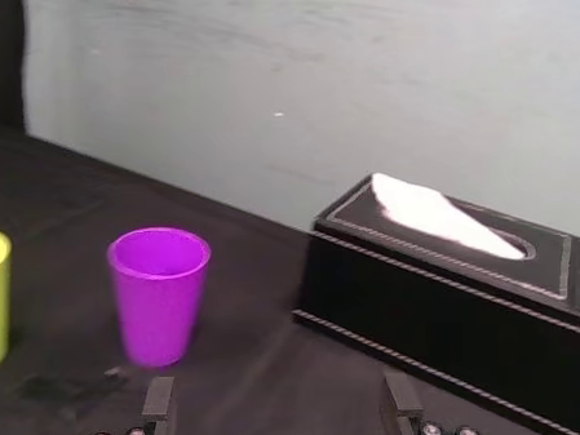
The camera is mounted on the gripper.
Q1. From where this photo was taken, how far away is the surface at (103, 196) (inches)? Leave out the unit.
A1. 22.1

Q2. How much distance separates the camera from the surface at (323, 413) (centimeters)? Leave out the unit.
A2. 33.5

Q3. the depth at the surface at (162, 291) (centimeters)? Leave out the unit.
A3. 30.8

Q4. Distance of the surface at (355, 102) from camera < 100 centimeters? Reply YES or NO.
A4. YES

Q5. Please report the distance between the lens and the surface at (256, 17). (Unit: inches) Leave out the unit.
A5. 30.5

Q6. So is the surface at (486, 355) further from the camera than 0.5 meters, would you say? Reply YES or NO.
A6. NO

